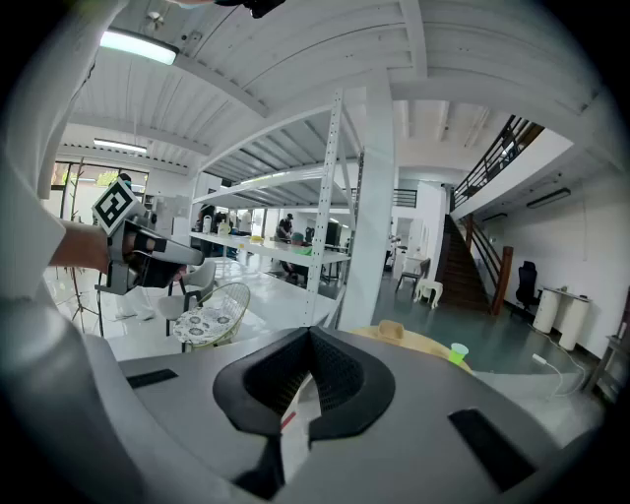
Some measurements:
Estimate how far from the lens the spot at pixel [313, 119] is. Approximately 75.9 centimeters
Need depth of the spot at pixel [344, 170] from the camera. Approximately 80.9 centimeters
From this vantage point, how far off is the container seen at [391, 330]? If it isn't there, say not visible. Approximately 66.8 centimeters
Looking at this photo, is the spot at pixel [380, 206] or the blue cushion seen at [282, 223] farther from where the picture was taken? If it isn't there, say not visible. not visible
